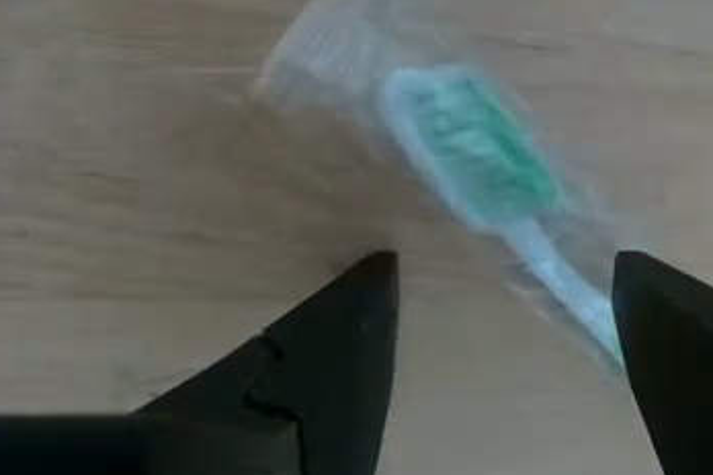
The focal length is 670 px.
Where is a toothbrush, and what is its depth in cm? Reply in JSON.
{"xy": [468, 148], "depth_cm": 10.8}
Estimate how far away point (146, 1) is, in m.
0.090
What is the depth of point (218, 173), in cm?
9.8
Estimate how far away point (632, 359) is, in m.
0.097
